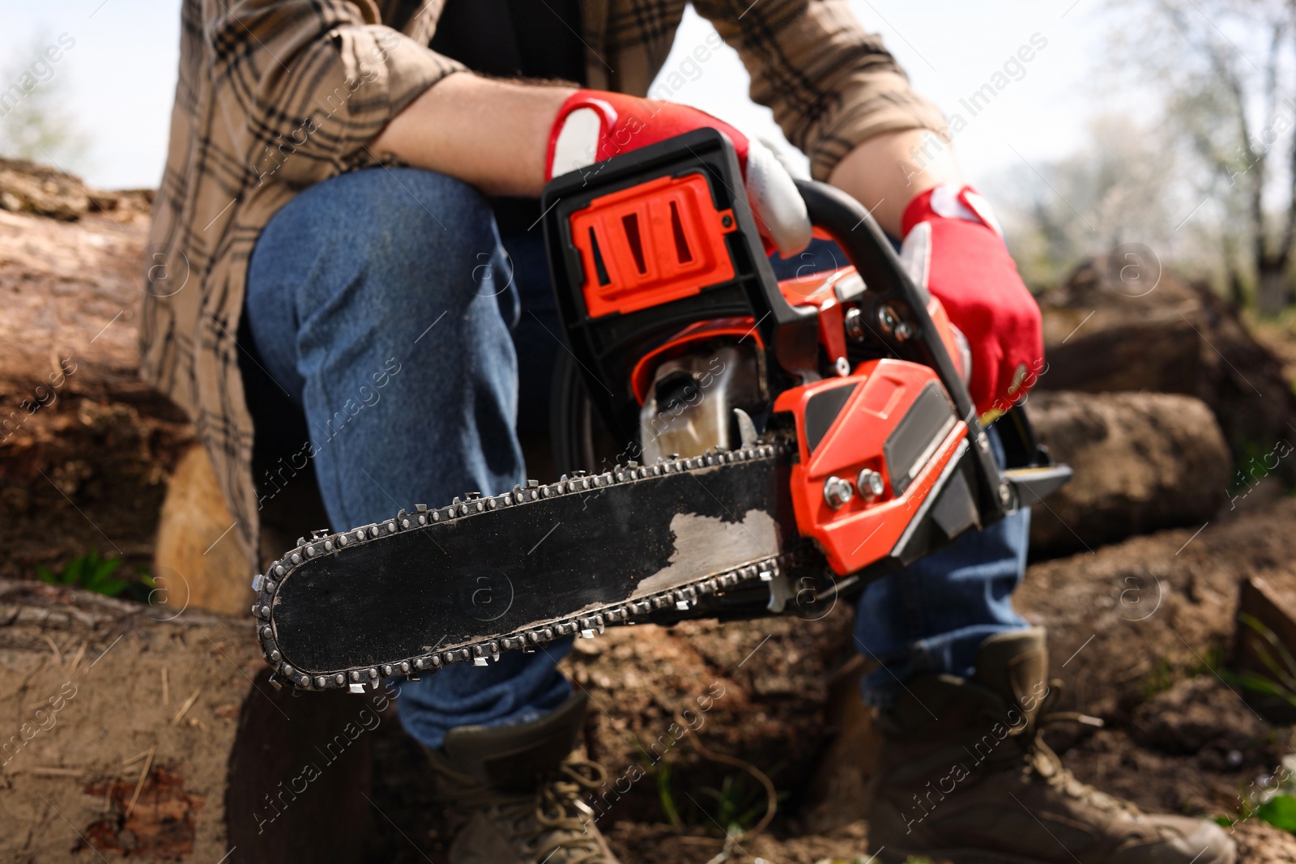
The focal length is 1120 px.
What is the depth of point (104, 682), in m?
0.827
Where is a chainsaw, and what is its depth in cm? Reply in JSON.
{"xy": [693, 453], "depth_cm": 72.0}
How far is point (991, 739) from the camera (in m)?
1.001
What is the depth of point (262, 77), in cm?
77.1
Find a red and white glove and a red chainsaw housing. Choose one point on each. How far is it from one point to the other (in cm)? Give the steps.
Red and white glove: at (664, 121), depth ≈ 71.8 cm
Red chainsaw housing: at (810, 368), depth ≈ 72.8 cm
Difference in the image plane ≈ 18.5 cm
Depth difference = 72.8 - 71.8 = 1.0 cm
Straight-line distance = sqrt(difference in the image plane^2 + depth difference^2) = sqrt(18.5^2 + 1.0^2) = 18.5 cm
